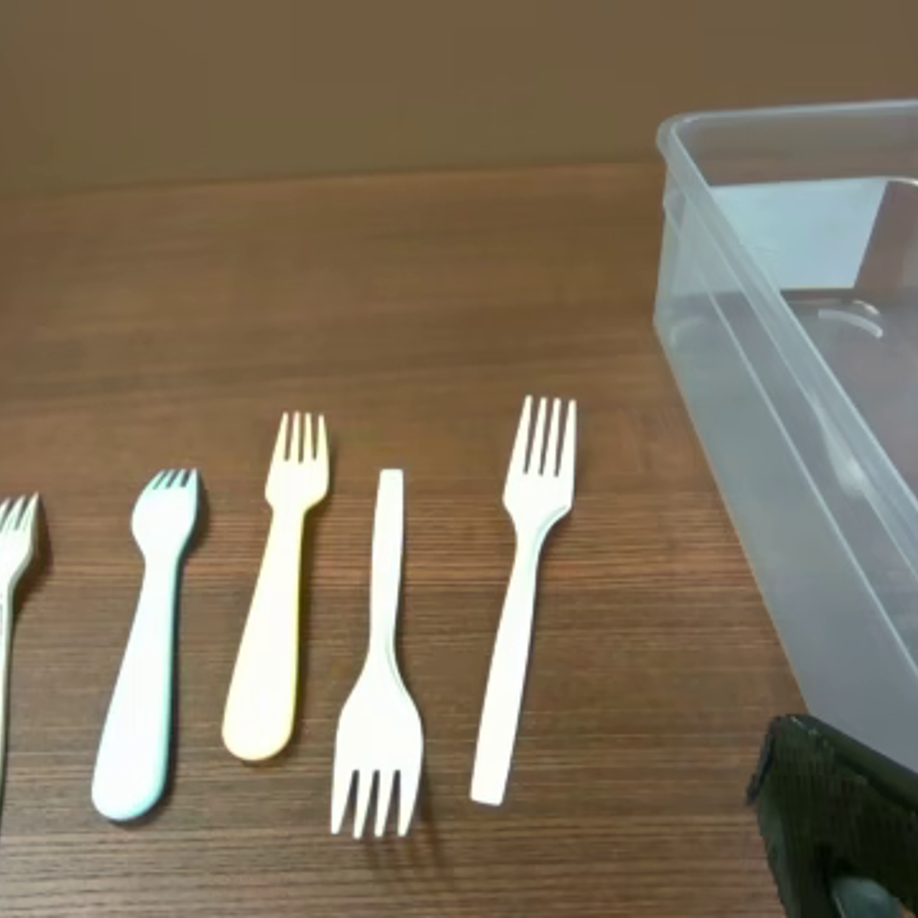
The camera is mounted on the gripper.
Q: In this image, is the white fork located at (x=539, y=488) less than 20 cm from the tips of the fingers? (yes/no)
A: No
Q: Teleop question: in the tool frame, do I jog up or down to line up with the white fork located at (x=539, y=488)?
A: Down
